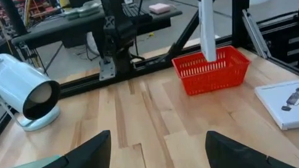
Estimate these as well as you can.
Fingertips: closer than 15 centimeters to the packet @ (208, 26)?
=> nope
